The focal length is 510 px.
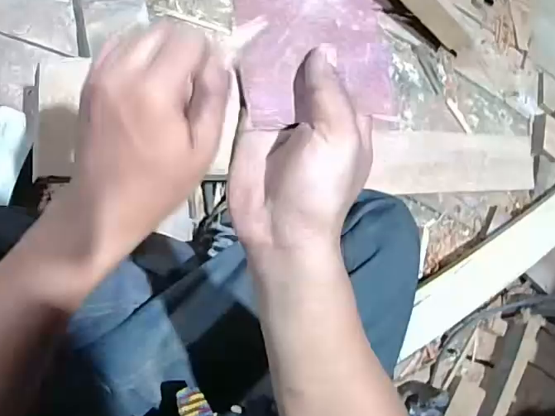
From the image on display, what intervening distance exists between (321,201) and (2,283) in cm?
17.7

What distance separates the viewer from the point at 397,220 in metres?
0.53

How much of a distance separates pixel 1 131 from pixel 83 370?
36.7 cm

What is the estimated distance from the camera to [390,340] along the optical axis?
52.2 cm

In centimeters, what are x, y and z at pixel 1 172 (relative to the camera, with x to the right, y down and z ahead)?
(-35.9, -4.8, 59.4)

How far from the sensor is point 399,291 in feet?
1.73

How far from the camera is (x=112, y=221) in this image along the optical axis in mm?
256

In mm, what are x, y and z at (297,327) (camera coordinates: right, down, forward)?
(13, 70, 296)

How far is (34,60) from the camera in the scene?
2.141ft

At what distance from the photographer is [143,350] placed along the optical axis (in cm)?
48.0

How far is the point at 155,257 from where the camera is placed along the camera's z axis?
55.6 centimetres

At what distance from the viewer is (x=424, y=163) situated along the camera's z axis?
872mm

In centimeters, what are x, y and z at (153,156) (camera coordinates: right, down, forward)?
(-6.1, -2.6, 24.7)

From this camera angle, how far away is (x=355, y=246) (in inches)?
19.97
